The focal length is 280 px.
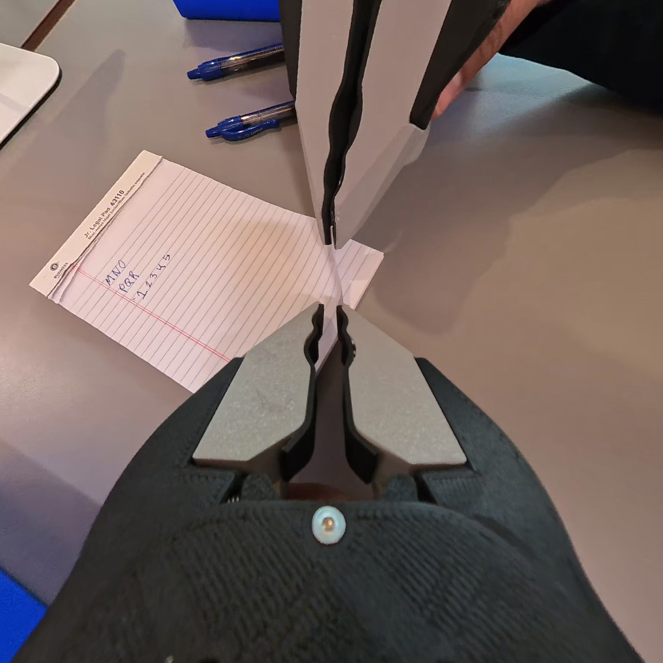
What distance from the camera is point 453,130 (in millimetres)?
195

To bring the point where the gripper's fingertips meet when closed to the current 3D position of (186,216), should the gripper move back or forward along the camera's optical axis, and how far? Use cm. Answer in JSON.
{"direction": "forward", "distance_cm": 4.5}

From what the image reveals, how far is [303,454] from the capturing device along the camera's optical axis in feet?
0.241

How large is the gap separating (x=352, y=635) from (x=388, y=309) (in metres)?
0.141

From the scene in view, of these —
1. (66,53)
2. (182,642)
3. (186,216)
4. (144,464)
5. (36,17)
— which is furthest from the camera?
(36,17)

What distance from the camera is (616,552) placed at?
12.3cm

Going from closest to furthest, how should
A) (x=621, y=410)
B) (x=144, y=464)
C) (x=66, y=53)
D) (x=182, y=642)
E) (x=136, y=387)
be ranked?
(x=182, y=642) < (x=144, y=464) < (x=621, y=410) < (x=136, y=387) < (x=66, y=53)

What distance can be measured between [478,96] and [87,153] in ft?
1.003

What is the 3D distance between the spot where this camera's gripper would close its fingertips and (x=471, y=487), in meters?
0.109

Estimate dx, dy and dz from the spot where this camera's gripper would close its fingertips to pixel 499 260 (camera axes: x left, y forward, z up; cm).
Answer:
(-10.1, 1.3, 2.8)

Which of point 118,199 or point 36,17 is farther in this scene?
point 36,17

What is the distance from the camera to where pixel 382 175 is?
0.120 m

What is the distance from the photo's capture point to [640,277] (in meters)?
0.155

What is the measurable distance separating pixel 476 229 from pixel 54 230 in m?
0.298

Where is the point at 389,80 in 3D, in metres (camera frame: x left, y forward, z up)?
(-0.021, 0.102, 0.092)

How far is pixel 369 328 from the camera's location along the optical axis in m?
0.111

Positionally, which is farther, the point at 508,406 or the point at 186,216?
the point at 186,216

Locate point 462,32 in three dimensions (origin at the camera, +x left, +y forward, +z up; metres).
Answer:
(-0.041, 0.087, 0.093)

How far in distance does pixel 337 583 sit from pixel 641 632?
0.170 meters

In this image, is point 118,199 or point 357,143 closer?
point 357,143

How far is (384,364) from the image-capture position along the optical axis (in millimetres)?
93

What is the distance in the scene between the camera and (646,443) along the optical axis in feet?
0.438

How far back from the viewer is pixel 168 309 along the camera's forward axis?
17.9 cm

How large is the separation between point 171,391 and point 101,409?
4.4 cm

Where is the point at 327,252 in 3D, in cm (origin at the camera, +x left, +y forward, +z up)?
(0.3, 17.8, 5.1)

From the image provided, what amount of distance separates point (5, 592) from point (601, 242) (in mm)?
366

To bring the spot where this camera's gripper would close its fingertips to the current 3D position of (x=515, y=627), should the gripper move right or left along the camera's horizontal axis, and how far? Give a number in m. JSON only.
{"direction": "right", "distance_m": 0.026}
